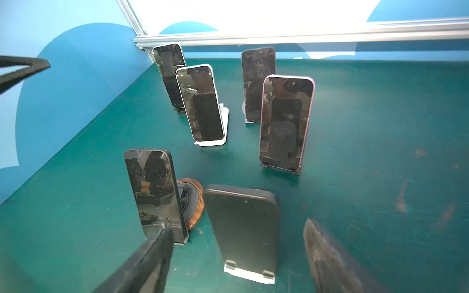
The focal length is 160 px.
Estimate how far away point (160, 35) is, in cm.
64.1
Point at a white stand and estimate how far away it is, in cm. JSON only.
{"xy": [249, 275], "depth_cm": 22.7}
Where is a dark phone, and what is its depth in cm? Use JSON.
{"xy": [242, 238], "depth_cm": 18.1}
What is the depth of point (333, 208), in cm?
25.6
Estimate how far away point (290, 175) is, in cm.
30.2
